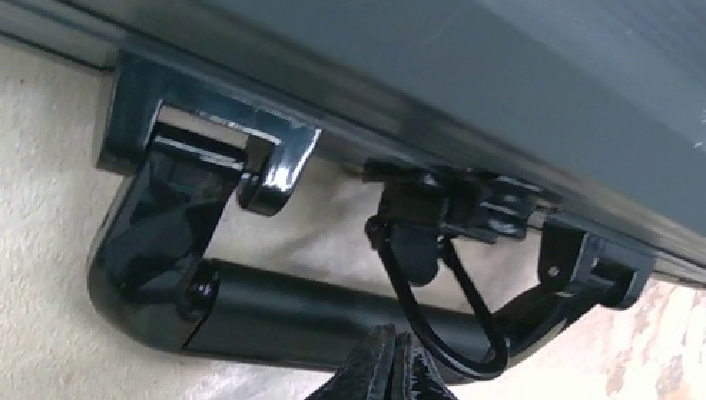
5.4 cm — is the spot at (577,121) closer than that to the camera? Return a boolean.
False
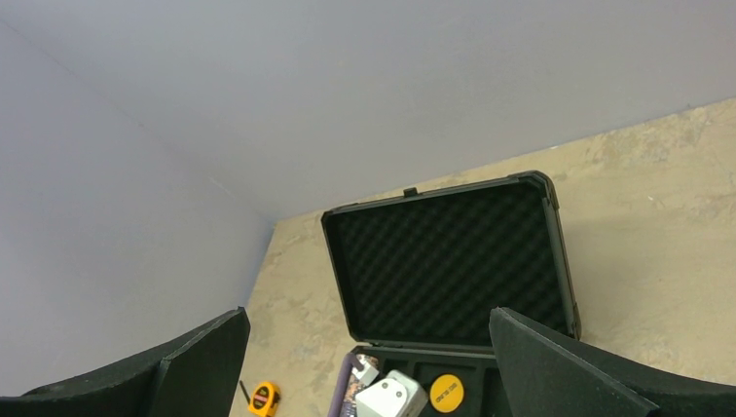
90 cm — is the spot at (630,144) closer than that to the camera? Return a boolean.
True
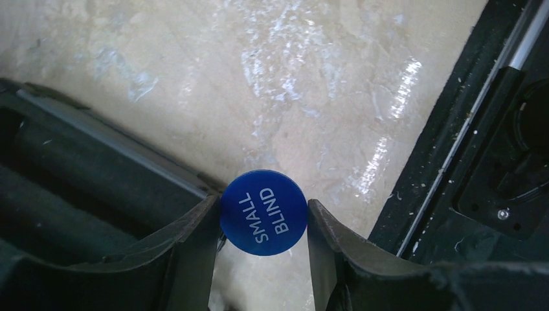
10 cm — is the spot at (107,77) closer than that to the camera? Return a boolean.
False
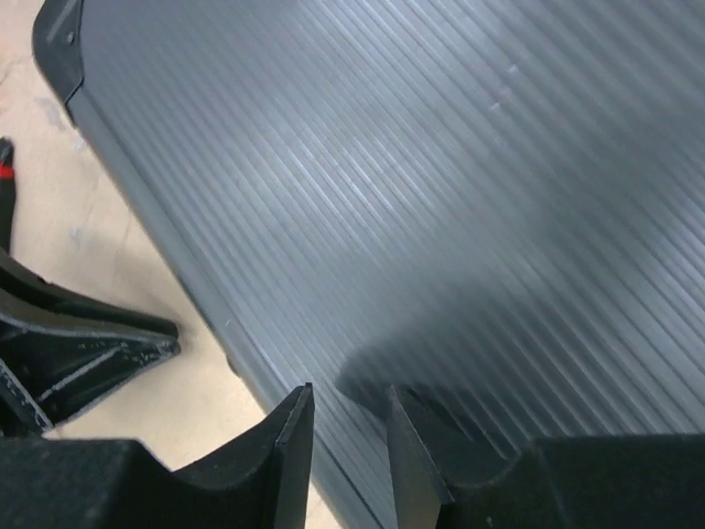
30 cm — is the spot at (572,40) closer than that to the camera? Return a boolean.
True
